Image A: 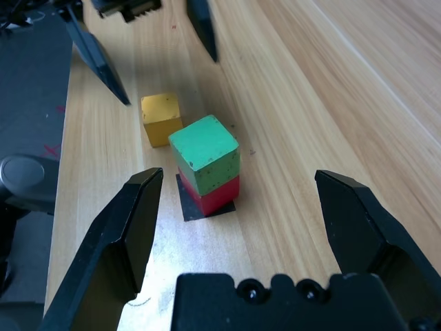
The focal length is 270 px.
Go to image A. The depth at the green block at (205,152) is 201 mm.
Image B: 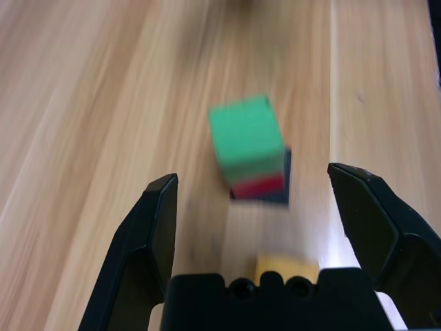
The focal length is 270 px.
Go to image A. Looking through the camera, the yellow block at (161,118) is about 279 mm away.
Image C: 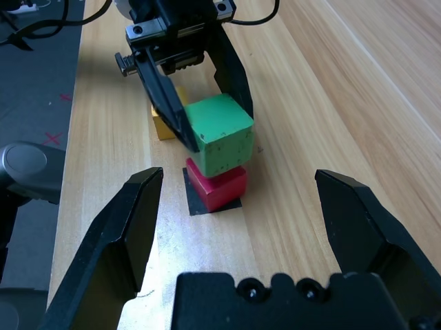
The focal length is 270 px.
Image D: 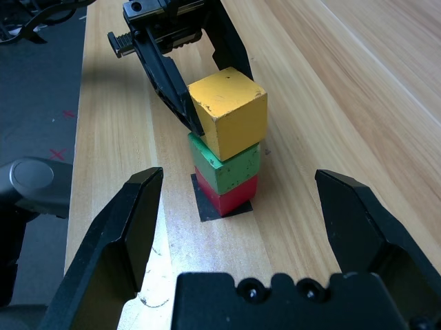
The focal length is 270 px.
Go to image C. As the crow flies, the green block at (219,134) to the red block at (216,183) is 55 mm.
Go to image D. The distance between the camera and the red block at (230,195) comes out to 227 mm.
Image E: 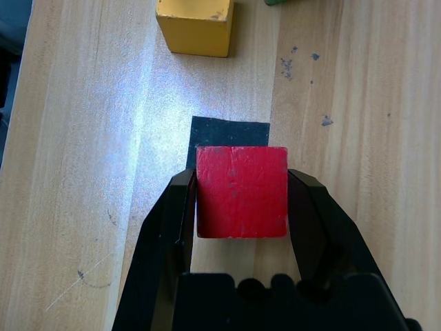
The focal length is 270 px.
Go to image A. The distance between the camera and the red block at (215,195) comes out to 233 mm.
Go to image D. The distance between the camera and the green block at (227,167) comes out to 195 mm.
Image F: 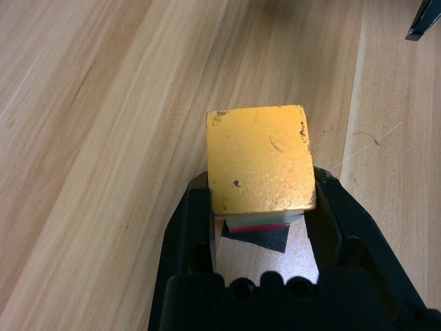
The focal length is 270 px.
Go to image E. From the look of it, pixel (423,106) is 166 mm from the camera.
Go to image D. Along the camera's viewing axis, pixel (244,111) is 170 mm out.
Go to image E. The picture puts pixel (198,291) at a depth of 60 mm.
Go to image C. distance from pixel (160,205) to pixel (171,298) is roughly 82 mm
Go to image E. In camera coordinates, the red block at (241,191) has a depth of 123 mm.
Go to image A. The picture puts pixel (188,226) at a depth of 250 mm.
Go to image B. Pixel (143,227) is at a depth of 84 mm.
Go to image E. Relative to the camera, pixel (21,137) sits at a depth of 179 mm.
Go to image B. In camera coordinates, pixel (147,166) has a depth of 258 mm.
